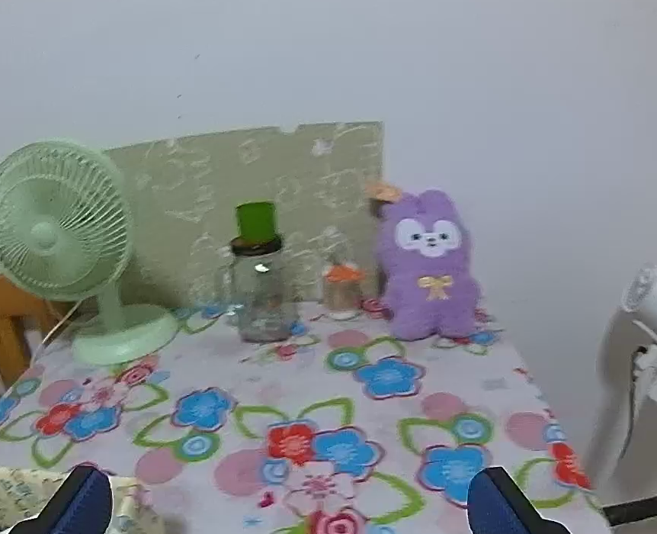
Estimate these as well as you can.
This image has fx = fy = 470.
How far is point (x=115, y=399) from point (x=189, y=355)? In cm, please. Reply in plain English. Going straight from point (x=115, y=399) to point (x=189, y=355) covers 12.5 cm.
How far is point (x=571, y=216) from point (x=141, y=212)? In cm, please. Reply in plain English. Going straight from point (x=571, y=216) to point (x=141, y=212) covers 71.2 cm.
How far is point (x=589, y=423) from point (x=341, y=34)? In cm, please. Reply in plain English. Going straight from point (x=589, y=423) to point (x=341, y=34) covers 88.0 cm.
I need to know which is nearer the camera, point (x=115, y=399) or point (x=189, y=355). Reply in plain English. Of point (x=115, y=399) and point (x=189, y=355), the lower depth value goes to point (x=115, y=399).
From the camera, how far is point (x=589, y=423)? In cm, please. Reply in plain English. The distance from the camera to point (x=589, y=423) is 85.8 cm.
